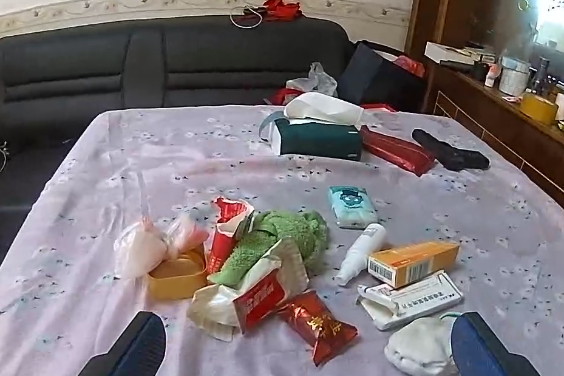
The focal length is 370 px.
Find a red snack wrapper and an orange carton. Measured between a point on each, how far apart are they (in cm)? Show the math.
Red snack wrapper: pixel (306, 312), depth ≈ 32.6 cm
Orange carton: pixel (400, 266), depth ≈ 37.6 cm
Gap in the image plane ≈ 10.3 cm
Depth gap = 37.6 − 32.6 = 5.0 cm
Total distance = √(gap in the image plane² + depth gap²) = √(10.3² + 5.0²) = 11.4 cm
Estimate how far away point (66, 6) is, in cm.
131.9
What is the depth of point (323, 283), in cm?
40.1
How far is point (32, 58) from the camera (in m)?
1.236
